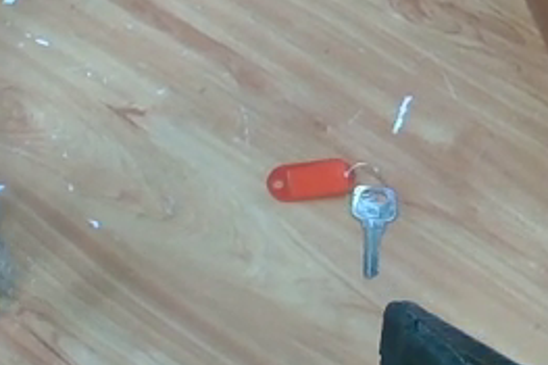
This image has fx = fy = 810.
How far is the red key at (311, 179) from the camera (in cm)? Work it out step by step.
True span ≈ 4.7 cm
Edge pixels: (267, 185), (352, 175)
Span in the image = √((352 − 267)² + (185 − 175)²) = 86 px
Distance from the camera = focal length × true span ÷ span in the image = 810 × 4.7 ÷ 86 = 44.3 cm
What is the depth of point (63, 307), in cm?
44.0
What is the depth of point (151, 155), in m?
0.469
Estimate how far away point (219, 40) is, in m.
0.494
